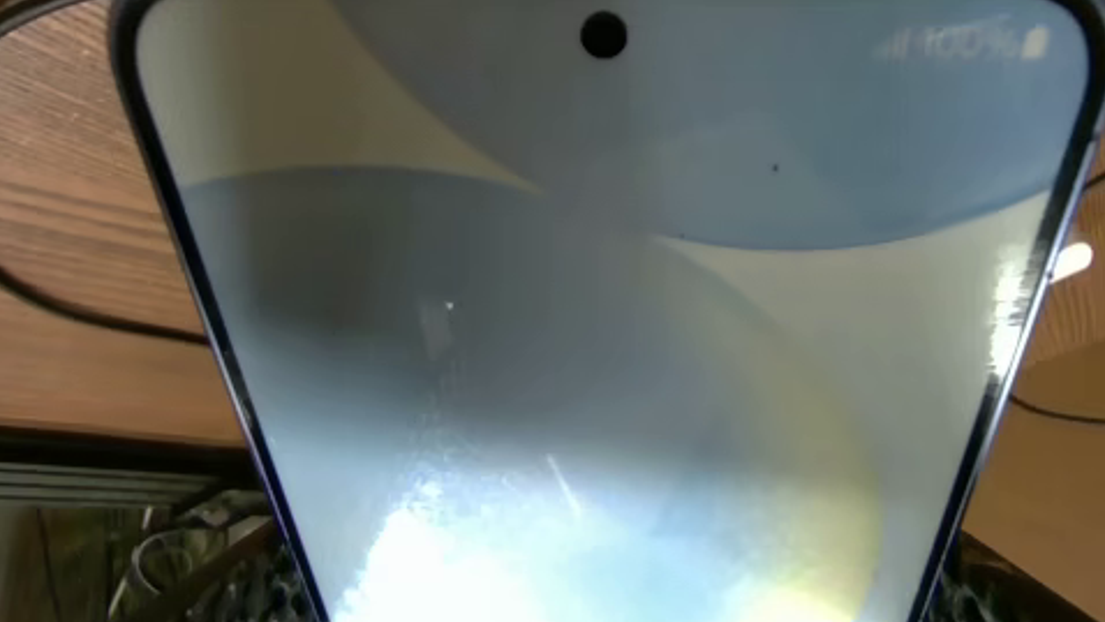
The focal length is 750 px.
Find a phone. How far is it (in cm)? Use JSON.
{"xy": [616, 204], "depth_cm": 6.4}
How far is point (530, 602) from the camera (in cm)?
9.0
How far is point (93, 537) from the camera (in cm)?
127.3
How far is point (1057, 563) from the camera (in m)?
0.771
